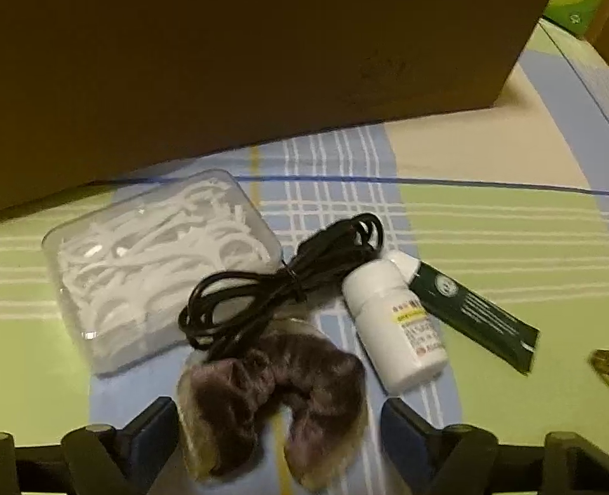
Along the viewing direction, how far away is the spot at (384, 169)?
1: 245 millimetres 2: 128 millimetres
1
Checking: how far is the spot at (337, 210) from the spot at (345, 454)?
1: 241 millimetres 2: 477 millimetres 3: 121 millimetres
3
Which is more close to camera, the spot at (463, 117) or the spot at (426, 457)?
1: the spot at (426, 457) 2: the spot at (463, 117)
1
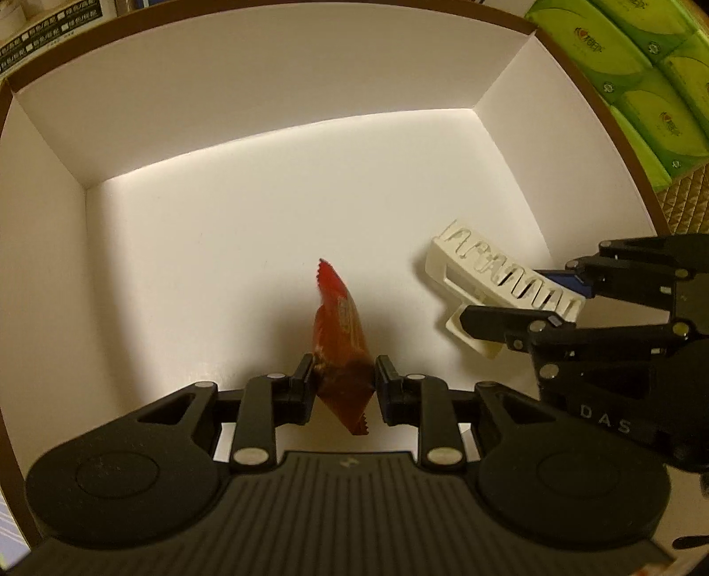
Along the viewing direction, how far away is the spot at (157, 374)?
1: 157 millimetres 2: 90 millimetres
1
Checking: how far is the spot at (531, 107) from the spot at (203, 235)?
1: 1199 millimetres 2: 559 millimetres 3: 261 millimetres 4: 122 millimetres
3
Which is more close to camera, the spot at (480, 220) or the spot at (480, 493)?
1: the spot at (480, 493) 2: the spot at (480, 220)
1
